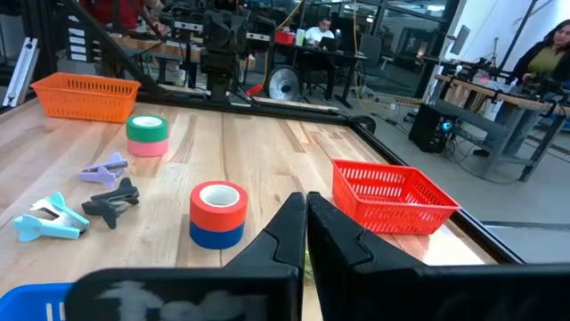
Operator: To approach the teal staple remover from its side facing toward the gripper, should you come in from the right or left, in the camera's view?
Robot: right
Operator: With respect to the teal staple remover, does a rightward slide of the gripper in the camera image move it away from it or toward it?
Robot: away from it
